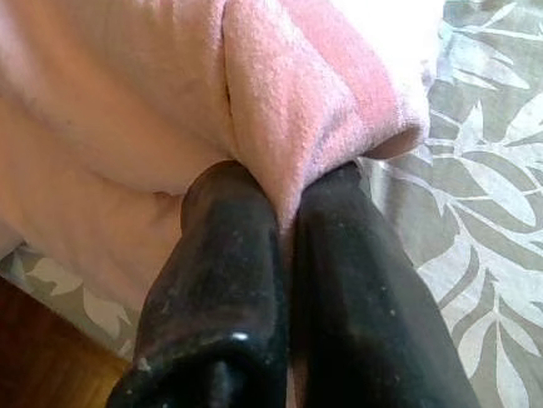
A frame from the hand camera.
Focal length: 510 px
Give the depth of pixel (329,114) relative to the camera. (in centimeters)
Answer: In camera coordinates, pixel (329,114) has a depth of 7 centimeters.
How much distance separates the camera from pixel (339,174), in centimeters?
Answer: Pixel (339,174) appears at a camera distance of 7 centimeters.
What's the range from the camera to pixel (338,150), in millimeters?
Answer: Pixel (338,150) lies at roughly 74 millimeters from the camera.
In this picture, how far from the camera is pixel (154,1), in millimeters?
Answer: Pixel (154,1) appears at a camera distance of 85 millimeters.
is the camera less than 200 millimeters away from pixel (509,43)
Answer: No
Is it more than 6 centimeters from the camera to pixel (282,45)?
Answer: Yes
